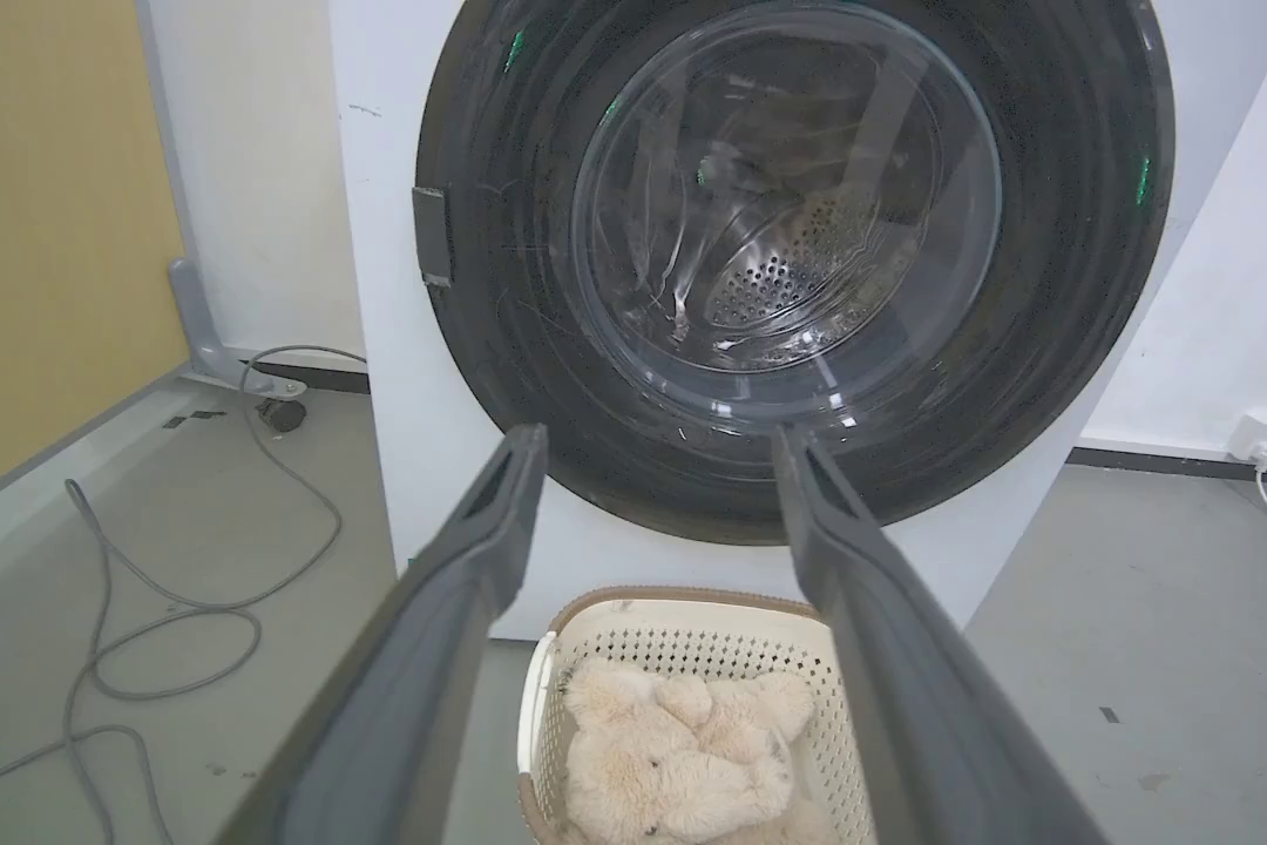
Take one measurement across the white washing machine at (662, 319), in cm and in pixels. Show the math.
True span: about 56.3 cm
Edges: (364, 319), (1138, 319)
Apparent span = 1138 - 364 = 774 px
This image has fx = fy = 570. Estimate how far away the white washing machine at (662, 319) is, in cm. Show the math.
Distance from the camera = focal length * true span / apparent span = 570 * 56.3 / 774 = 41.5 cm
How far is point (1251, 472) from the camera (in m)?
1.159
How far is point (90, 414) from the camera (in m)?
0.763
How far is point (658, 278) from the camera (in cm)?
47.2
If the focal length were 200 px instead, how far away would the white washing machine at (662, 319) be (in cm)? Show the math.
Distance from the camera = focal length * true span / apparent span = 200 * 56.3 / 774 = 14.5 cm
